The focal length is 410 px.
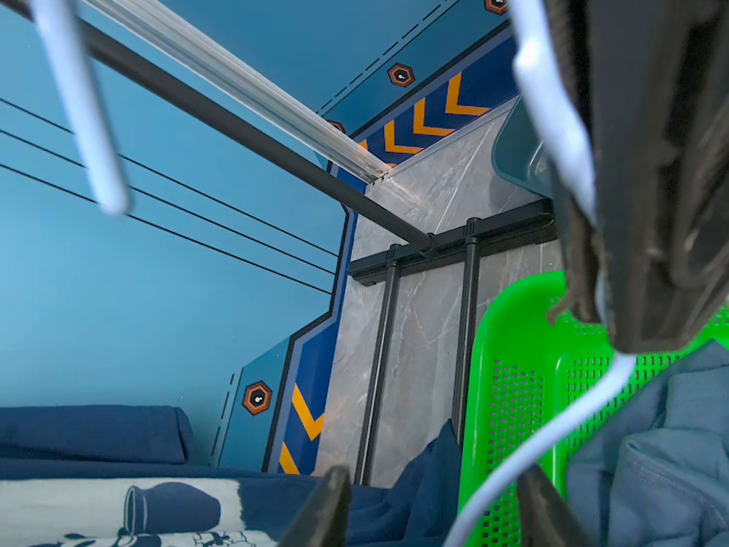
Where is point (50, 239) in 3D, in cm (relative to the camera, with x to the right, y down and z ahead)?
(-36.7, -4.1, 56.6)

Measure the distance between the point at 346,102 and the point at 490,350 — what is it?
0.547 meters

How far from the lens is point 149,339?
60.5 cm

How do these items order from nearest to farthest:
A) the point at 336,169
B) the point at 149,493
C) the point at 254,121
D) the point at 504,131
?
the point at 149,493, the point at 504,131, the point at 254,121, the point at 336,169

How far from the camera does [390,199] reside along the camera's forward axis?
0.773m

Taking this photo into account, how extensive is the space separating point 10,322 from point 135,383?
139mm

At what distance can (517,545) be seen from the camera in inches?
13.43

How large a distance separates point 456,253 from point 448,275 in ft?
0.127

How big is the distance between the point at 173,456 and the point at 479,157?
52.9cm

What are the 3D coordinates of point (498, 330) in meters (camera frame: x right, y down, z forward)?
(0.127, 0.050, 0.370)

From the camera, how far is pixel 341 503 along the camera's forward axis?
3.27 inches

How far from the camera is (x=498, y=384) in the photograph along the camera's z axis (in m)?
0.366

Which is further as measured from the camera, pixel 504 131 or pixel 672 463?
pixel 504 131

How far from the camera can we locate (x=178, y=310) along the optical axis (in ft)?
2.077

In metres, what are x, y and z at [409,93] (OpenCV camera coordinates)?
(0.081, -0.295, 0.702)

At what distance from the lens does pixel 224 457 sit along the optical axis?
62.9 centimetres

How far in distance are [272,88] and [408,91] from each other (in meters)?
0.239

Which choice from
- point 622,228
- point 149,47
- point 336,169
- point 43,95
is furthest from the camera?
point 336,169

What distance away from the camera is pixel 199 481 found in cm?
43.8

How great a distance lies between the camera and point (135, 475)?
0.435 meters

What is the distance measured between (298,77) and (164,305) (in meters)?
0.403

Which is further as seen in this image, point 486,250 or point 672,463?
point 486,250

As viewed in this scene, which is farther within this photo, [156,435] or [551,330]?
[156,435]
